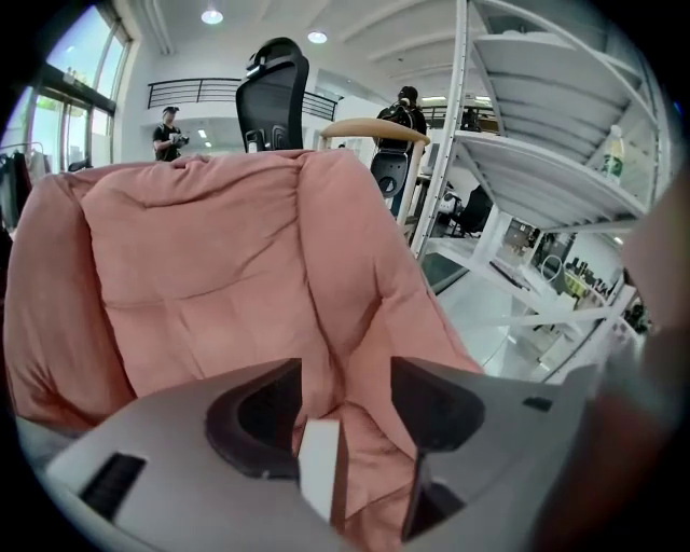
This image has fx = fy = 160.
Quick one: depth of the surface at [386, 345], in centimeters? ~23.7 cm.
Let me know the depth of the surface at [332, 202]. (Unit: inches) ~10.6 in.
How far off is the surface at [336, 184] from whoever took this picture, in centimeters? ~27.1 cm.
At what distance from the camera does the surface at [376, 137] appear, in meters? ~0.379 m.
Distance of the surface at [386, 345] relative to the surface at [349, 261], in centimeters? ~14.5 cm.
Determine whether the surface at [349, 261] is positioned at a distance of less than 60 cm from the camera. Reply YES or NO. YES.
